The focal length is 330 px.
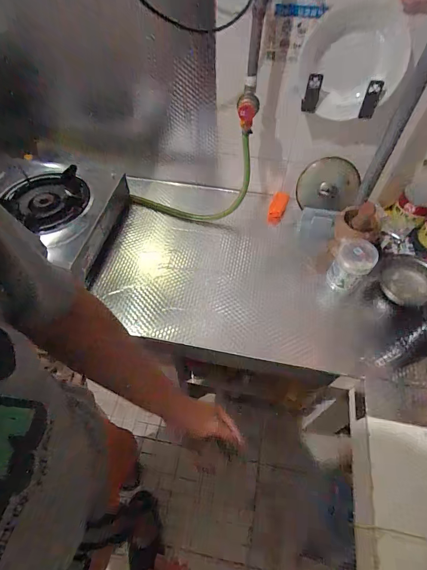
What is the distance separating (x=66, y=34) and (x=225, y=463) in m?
1.407

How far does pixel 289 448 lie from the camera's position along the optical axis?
3.833 ft

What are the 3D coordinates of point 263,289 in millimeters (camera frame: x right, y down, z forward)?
(140, 14, 900)

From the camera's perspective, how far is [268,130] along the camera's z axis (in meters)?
0.823

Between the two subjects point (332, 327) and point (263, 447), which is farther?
point (263, 447)

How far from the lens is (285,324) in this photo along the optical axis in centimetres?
88.0

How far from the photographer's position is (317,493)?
1078mm

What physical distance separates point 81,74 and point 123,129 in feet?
0.528

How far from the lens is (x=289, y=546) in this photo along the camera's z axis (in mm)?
1041

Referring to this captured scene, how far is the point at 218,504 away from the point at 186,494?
128mm

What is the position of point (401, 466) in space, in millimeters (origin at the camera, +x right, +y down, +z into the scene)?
(337, 326, 586)

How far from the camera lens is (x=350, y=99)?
27.07 inches

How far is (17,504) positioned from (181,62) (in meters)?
0.801

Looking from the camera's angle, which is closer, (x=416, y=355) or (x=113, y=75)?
(x=416, y=355)

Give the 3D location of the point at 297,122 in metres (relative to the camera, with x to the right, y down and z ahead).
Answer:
(0.202, -0.388, 0.779)

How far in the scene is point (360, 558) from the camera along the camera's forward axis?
0.532m

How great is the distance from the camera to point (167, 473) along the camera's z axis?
124.0 cm

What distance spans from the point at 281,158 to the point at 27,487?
0.861 m

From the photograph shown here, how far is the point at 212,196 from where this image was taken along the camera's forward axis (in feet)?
3.308

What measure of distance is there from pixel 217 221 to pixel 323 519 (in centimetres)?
99.7

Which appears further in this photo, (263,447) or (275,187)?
(263,447)

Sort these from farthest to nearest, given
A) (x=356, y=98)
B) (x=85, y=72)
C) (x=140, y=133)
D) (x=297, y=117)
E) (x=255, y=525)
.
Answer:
1. (x=255, y=525)
2. (x=140, y=133)
3. (x=85, y=72)
4. (x=297, y=117)
5. (x=356, y=98)

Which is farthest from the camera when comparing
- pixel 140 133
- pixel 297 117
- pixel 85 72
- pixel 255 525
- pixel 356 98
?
pixel 255 525
